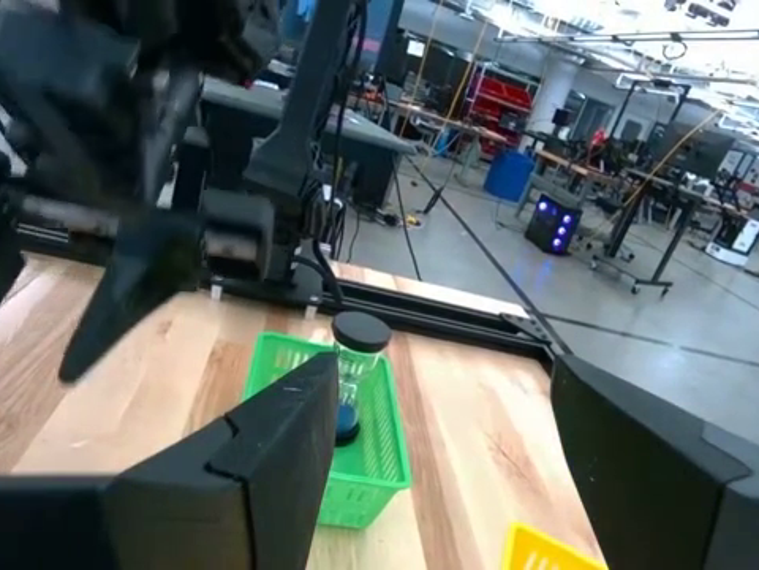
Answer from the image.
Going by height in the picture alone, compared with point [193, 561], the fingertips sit higher.
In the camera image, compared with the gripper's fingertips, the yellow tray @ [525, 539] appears lower.
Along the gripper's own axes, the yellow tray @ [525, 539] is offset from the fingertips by 68 millimeters right, 200 millimeters down and 144 millimeters forward.
